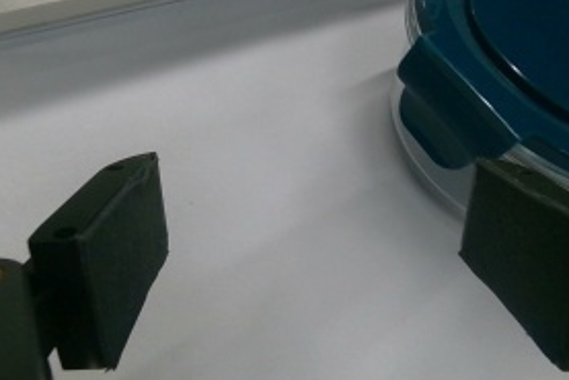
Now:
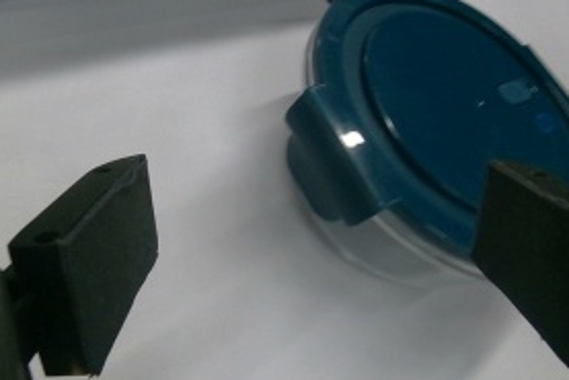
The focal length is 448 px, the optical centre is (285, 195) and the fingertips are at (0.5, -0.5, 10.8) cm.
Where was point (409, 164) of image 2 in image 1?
[536, 99]
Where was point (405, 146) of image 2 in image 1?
[530, 83]
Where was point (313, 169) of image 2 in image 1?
[432, 115]
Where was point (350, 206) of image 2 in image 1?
[479, 145]
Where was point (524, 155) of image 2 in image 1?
out of view
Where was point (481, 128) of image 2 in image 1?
out of view
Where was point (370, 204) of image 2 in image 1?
[504, 137]
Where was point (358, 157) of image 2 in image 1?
[482, 93]
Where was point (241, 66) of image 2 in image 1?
[334, 50]
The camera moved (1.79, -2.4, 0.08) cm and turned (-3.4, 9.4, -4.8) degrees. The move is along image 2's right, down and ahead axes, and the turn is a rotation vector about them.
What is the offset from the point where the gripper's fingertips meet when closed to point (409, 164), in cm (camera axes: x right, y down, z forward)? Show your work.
Match in image 1: (536, 99)
Lens distortion: small
Corrected for the turn = (536, 99) rotated by (3.4, -9.4, 4.8) degrees = (457, 96)
Disparity in y = 96 - 164 = -68 px
Pixels from centre = 96 - 195 = -99 px
Depth = (focal length * move down - pixels from centre * move ahead) / disparity = (448 * (-2.4) - (-99) * 0.08) / (-68) = (-1075.2 - (-7.92)) / (-68) = -1067.28 / (-68) = 15.7 cm
Right of the camera = (x - centre x) * depth / focal length = (409 - 285) * 15.7 / 448 = 4.3 cm
Down from the camera = (y - centre y) * depth / focal length = (164 - 195) * 15.7 / 448 = -1.1 cm
From the fingertips = (right, down, depth) - fingertips = (4.3, -1.1, 15.7) - (0.5, -0.5, 10.8) = (3.8, -0.6, 4.9) cm
Would closing now pinch that exact spot? no
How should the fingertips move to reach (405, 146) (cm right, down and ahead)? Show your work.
Match in image 1: (530, 83)
Lens distortion: small
Corrected for the turn = (530, 83) rotated by (3.4, -9.4, 4.8) degrees = (453, 80)
Disparity in y = 80 - 146 = -66 px
Pixels from centre = 80 - 195 = -115 px
Depth = (focal length * move down - pixels from centre * move ahead) / disparity = (448 * (-2.4) - (-115) * 0.08) / (-66) = (-1075.2 - (-9.2)) / (-66) = -1066 / (-66) = 16.2 cm
Right of the camera = (x - centre x) * depth / focal length = (405 - 285) * 16.2 / 448 = 4.3 cm
Down from the camera = (y - centre y) * depth / focal length = (146 - 195) * 16.2 / 448 = -1.8 cm
From the fingertips = (right, down, depth) - fingertips = (4.3, -1.8, 16.2) - (0.5, -0.5, 10.8) = (3.8, -1.3, 5.4) cm
Would closing now pinch that exact spot? no
